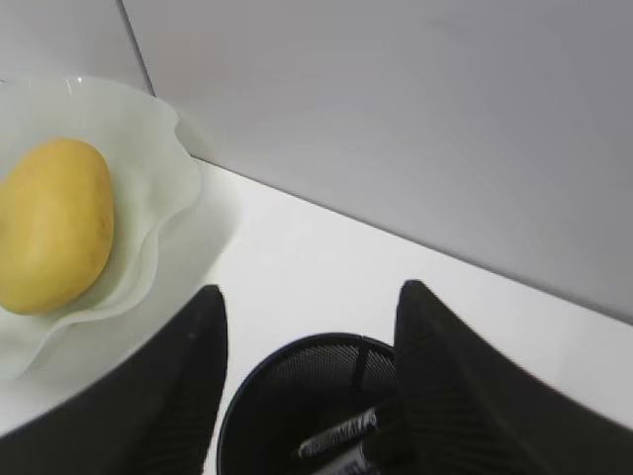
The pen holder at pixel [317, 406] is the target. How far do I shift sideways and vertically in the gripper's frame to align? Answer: right by 0.2 centimeters, down by 6.4 centimeters
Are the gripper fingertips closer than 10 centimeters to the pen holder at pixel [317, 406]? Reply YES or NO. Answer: YES
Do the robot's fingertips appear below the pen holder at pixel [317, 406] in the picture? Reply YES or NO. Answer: NO
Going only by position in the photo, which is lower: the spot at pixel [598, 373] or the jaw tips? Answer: the spot at pixel [598, 373]
